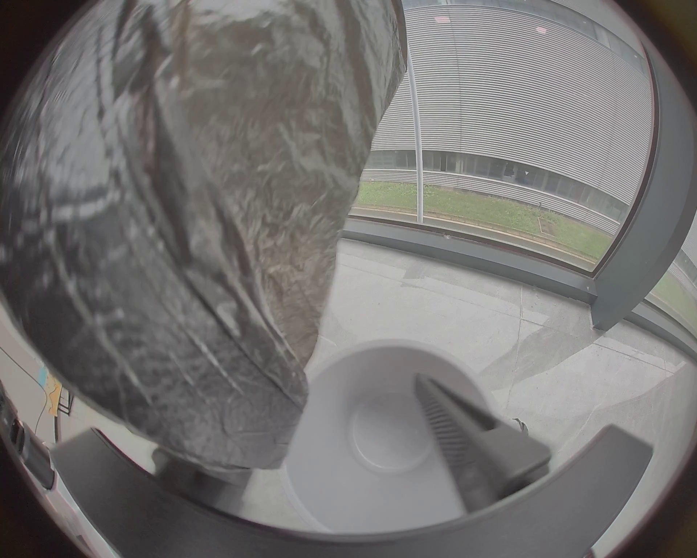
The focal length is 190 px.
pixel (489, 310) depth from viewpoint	41.7 cm
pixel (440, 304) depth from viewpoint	46.9 cm
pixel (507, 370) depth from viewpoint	32.0 cm
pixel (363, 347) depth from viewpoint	20.9 cm
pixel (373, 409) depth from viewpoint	33.5 cm
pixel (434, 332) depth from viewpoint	42.6 cm
